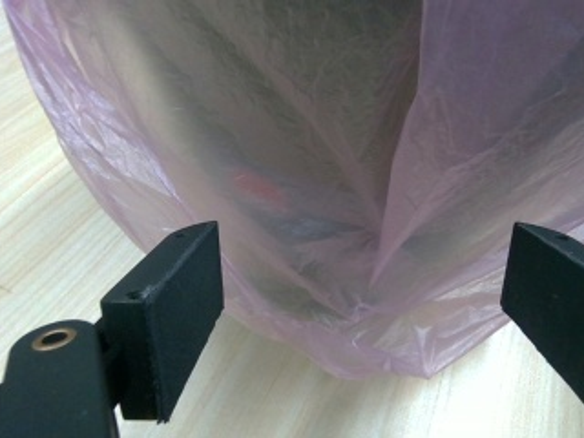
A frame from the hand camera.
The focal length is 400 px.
<question>How far back from the lens is the spot at pixel (243,393)?
[A] 0.128 m
[B] 0.199 m
[C] 0.486 m
[D] 0.311 m</question>
<answer>[B] 0.199 m</answer>
<question>Based on this photo, what's the distance between the spot at pixel (243,393) and the spot at pixel (533,378)?
[A] 0.089 m
[B] 0.152 m
[C] 0.052 m
[D] 0.031 m</question>
<answer>[B] 0.152 m</answer>
<question>Checking: how far is the spot at pixel (440,230) from my camera right now?
[A] 0.113 m
[B] 0.068 m
[C] 0.188 m</question>
<answer>[A] 0.113 m</answer>
<question>Which one's further back, the spot at pixel (8,148) or the spot at pixel (533,378)?
[A] the spot at pixel (533,378)
[B] the spot at pixel (8,148)</question>
<answer>[B] the spot at pixel (8,148)</answer>
<question>For this image, is the camera closer to the spot at pixel (479,402) or not, when compared with the spot at pixel (128,303)?
[A] No
[B] Yes</question>
<answer>[A] No</answer>
<question>What's the depth of the spot at pixel (444,378) in this frame?
[A] 0.296 m
[B] 0.200 m</question>
<answer>[B] 0.200 m</answer>
<question>What's the distance between the spot at pixel (444,378) and the spot at pixel (128,303)?
[A] 0.115 m
[B] 0.072 m
[C] 0.184 m
[D] 0.295 m</question>
<answer>[C] 0.184 m</answer>
